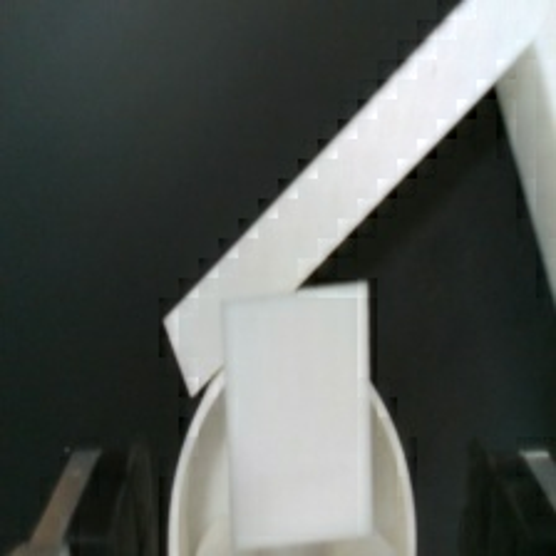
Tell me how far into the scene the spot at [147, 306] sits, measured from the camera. 0.185 m
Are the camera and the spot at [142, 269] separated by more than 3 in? yes
